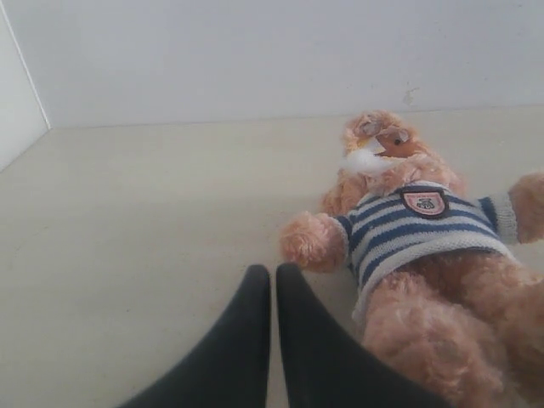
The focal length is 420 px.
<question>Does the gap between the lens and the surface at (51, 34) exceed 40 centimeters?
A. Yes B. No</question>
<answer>A</answer>
